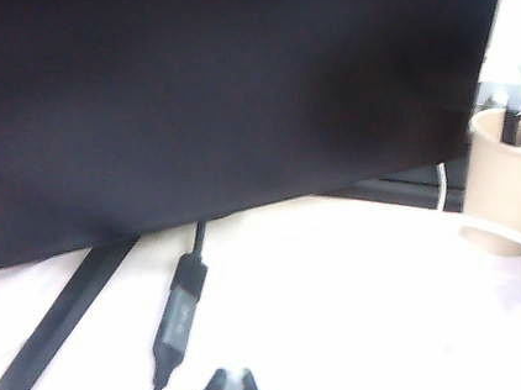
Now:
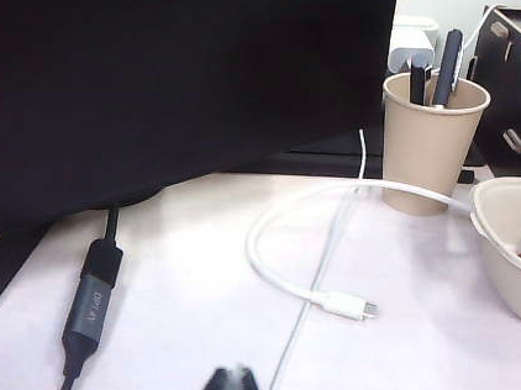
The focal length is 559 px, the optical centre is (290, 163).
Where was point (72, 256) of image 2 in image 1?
[161, 266]
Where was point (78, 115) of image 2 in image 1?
[182, 138]
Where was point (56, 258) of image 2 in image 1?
[146, 267]
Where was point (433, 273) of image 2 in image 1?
[513, 317]
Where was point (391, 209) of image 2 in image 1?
[471, 245]
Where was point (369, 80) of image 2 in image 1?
[458, 113]
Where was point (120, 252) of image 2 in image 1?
[205, 268]
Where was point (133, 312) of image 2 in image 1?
[216, 328]
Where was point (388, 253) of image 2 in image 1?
[466, 292]
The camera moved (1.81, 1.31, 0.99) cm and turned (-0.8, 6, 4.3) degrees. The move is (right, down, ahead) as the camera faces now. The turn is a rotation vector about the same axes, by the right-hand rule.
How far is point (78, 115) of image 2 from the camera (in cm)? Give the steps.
In image 1: (182, 138)
Lens distortion: small
Corrected for the turn = (182, 138) rotated by (0.8, -6, -4.3) degrees = (118, 140)
Disparity in x = 118 - 78 = 40 px
Pixels from centre = 118 - 290 = -172 px
Depth = (focal length * move right - pixels from centre * move ahead) / disparity = (559 * 1.81 - (-172) * 0.99) / 40 = (1011.79 - (-170.28)) / 40 = 1182.07 / 40 = 29.6 cm
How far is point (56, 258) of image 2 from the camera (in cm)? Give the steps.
In image 1: (146, 267)
Lens distortion: small
Corrected for the turn = (146, 267) rotated by (0.8, -6, -4.3) degrees = (90, 275)
Disparity in x = 90 - 56 = 34 px
Pixels from centre = 90 - 290 = -200 px
Depth = (focal length * move right - pixels from centre * move ahead) / disparity = (559 * 1.81 - (-200) * 0.99) / 34 = (1011.79 - (-198)) / 34 = 1209.79 / 34 = 35.6 cm
